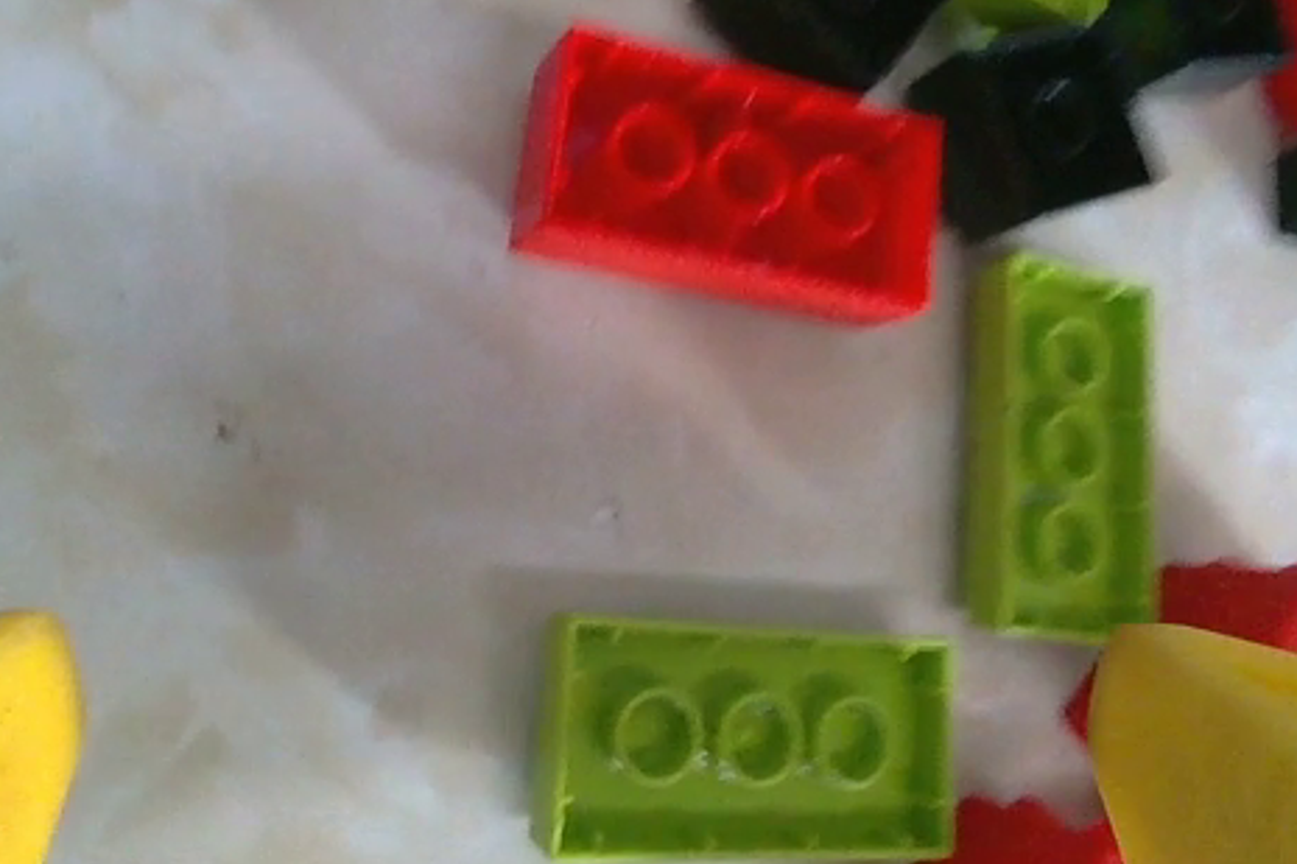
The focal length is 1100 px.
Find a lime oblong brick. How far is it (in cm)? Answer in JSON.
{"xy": [744, 736], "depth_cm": 16.1}
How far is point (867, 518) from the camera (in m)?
0.185
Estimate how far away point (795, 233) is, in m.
0.172
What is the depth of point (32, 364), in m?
0.148
